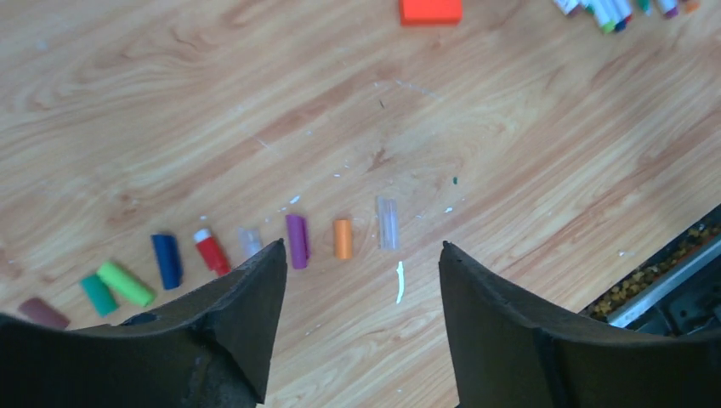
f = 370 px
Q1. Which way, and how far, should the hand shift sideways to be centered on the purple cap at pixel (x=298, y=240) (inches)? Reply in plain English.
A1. Roughly 2.0 inches to the left.

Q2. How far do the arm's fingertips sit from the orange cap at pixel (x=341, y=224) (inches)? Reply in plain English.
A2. 5.3 inches, roughly.

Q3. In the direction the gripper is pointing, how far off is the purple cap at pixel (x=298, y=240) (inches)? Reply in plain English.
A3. Looks like 3.0 inches.

